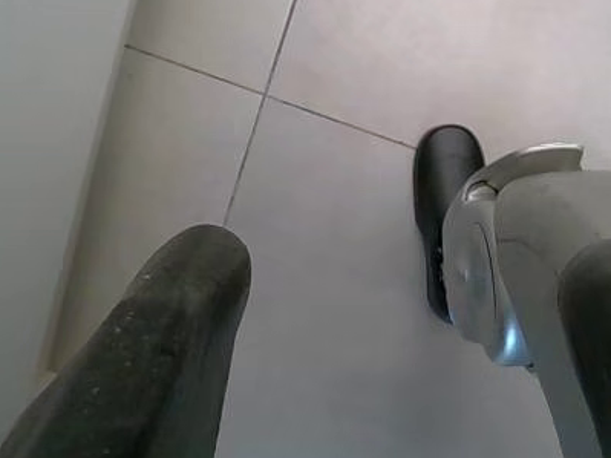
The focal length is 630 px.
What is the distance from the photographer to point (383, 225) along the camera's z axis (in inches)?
24.51

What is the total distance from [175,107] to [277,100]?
10.0 cm

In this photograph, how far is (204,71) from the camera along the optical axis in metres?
0.616

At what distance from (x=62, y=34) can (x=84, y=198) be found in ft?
0.730

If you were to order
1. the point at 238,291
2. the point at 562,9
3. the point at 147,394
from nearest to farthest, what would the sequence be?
the point at 147,394, the point at 238,291, the point at 562,9

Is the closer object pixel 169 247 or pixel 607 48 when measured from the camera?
pixel 169 247

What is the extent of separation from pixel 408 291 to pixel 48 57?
38.3 cm

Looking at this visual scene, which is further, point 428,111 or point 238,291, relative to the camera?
point 428,111

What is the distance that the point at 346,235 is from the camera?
628 millimetres

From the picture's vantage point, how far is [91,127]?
54.8cm

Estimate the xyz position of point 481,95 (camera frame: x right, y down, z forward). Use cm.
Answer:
(17.0, -12.8, 59.1)

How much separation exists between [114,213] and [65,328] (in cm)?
13.3

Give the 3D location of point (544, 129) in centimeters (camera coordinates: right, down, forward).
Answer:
(23.2, -9.7, 58.9)

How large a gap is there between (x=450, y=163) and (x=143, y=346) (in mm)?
545

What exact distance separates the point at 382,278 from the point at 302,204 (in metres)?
0.109

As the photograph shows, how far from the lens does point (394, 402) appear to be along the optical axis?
25.59 inches

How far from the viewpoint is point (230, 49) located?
61.0 cm

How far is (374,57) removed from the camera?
0.597m

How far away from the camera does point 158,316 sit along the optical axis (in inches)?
2.85

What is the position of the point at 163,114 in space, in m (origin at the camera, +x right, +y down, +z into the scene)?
(-0.137, -0.112, 0.626)

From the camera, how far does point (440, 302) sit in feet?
2.012

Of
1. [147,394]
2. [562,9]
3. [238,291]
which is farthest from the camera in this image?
[562,9]

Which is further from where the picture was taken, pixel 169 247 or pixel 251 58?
pixel 251 58
